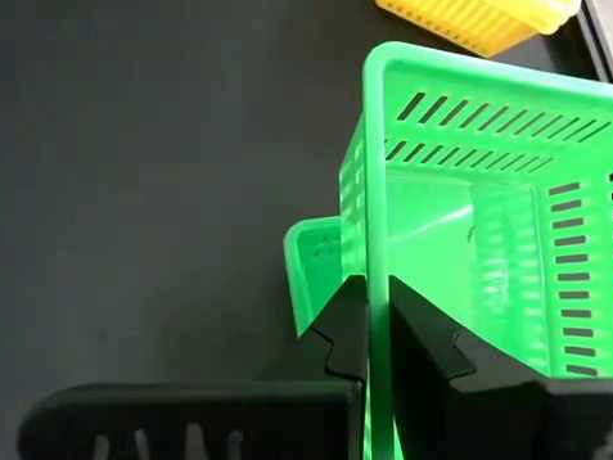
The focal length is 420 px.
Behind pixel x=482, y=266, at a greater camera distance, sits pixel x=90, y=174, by 1.9 inches.
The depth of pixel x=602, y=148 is 5.7 inches.
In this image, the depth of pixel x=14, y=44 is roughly 8.7 inches.
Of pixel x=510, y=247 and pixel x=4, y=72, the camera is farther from pixel x=4, y=72.
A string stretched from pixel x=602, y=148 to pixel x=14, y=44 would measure 10.8 inches.
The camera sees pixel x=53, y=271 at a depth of 8.4 inches.
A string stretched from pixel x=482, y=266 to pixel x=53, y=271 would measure 7.9 inches.
